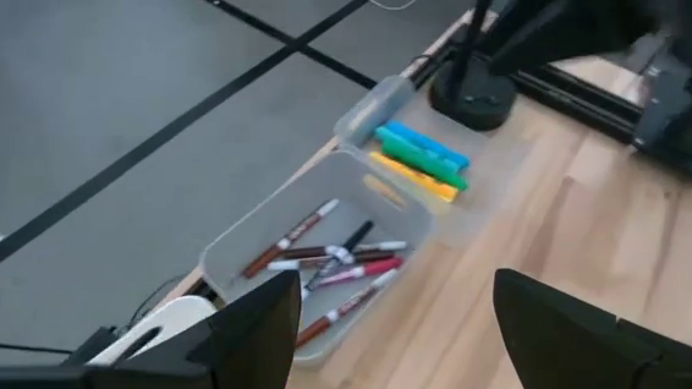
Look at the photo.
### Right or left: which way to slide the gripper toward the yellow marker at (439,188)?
Right.

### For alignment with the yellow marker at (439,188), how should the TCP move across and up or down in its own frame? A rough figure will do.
Right 3 inches, down 3 inches.

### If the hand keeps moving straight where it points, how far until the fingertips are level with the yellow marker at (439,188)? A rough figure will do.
15 inches.

